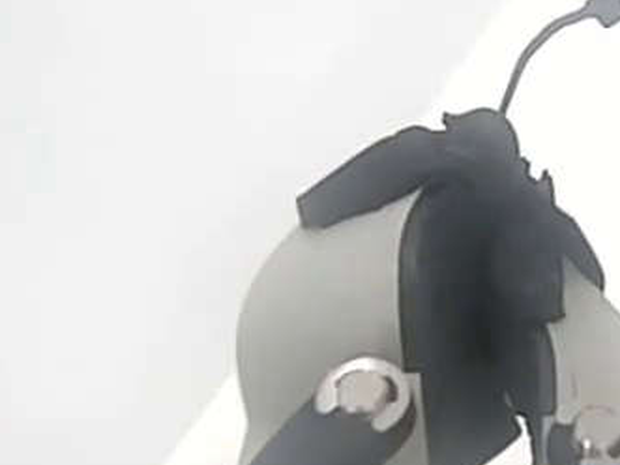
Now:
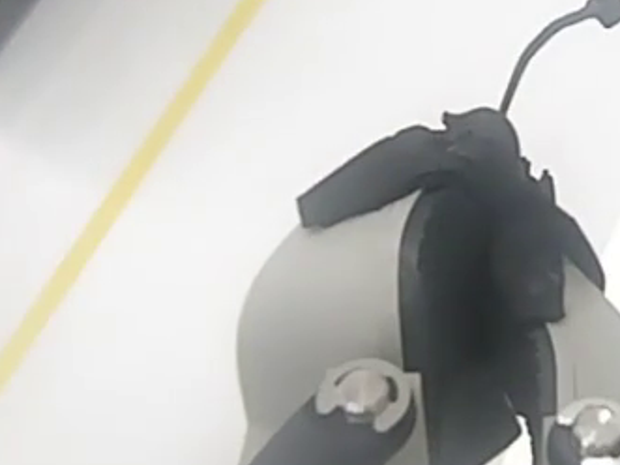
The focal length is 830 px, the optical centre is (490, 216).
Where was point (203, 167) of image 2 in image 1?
out of view
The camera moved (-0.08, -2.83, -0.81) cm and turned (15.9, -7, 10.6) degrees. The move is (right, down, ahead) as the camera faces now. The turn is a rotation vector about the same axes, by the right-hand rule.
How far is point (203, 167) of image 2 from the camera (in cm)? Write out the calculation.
Same point in image 1: out of view, so can't triangulate
Estimated depth ~ 188.6 cm
